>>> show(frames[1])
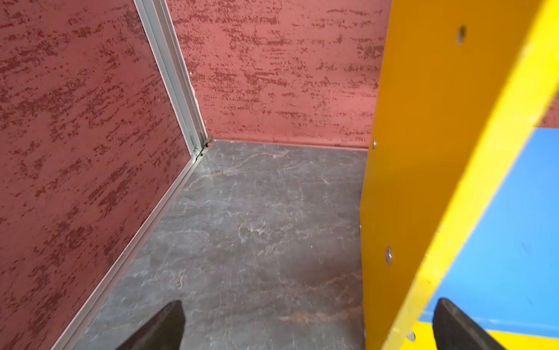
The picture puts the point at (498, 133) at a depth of 64 millimetres.
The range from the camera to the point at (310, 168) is 457 millimetres.
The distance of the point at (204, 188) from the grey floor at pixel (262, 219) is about 124 millimetres.
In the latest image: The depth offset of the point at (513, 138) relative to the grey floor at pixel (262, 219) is -323 millimetres.
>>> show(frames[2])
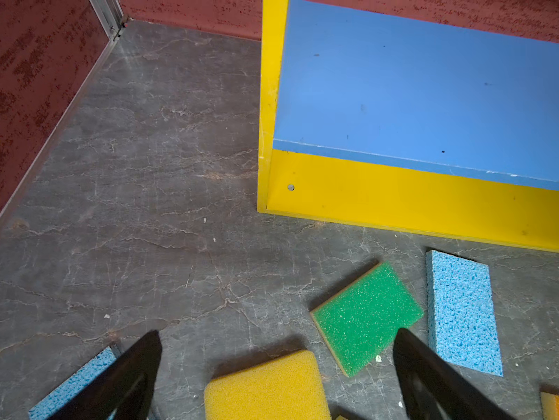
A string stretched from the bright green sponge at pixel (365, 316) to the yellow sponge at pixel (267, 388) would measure 126 millimetres.
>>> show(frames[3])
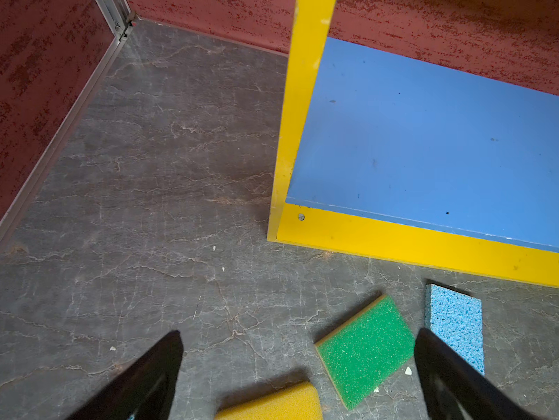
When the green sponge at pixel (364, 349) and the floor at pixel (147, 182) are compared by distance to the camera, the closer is the green sponge.
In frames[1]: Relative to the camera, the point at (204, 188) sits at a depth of 448 millimetres.
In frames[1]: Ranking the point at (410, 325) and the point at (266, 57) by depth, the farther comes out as the point at (266, 57).
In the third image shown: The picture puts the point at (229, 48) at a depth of 452 millimetres.
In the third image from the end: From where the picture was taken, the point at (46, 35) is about 306 millimetres away.
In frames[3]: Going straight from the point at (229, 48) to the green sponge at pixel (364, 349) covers 513 millimetres.
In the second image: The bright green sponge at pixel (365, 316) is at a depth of 268 millimetres.
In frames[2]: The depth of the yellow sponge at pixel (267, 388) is 227 millimetres.
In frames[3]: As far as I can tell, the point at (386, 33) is 414 millimetres from the camera.
